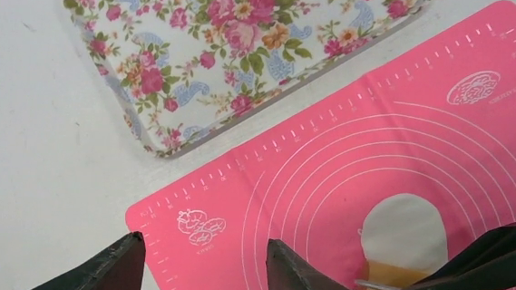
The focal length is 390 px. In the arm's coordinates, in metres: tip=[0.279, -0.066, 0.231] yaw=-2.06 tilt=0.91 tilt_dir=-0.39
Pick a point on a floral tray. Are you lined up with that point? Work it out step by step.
Floral tray: pixel (203, 44)
Going straight down, the gripper lands at: (243, 224)
Offset right in the picture ≈ -0.038 m
Offset up in the picture ≈ 0.171 m
Picture right, in the arm's axes = (cos(yaw), sin(yaw)) = (cos(-2.06), sin(-2.06)) = (-0.470, -0.883)
Picture up, in the arm's axes = (-sin(yaw), cos(yaw)) = (0.883, -0.470)
Move = offset right × picture right + offset up × picture up = -0.038 × (-0.470, -0.883) + 0.171 × (0.883, -0.470) = (0.169, -0.047) m
New position = tip + move = (0.279, -0.066) + (0.169, -0.047) = (0.448, -0.113) m
Length of the move = √(0.169² + (-0.047)²) = 0.175 m
Lined up (within 0.02 m)? 0.175 ≥ 0.02, so no
